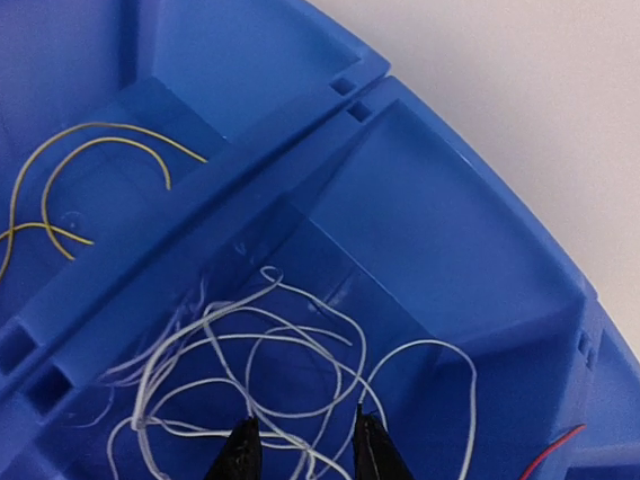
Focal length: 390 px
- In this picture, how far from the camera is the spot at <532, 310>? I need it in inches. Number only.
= 6.9
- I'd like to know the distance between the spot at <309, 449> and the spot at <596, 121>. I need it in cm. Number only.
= 29.7
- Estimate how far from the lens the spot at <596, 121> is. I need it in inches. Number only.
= 9.1
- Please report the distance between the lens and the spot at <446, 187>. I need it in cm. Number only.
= 16.8
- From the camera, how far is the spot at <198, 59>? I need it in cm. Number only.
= 20.6
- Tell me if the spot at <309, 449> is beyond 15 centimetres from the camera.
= Yes
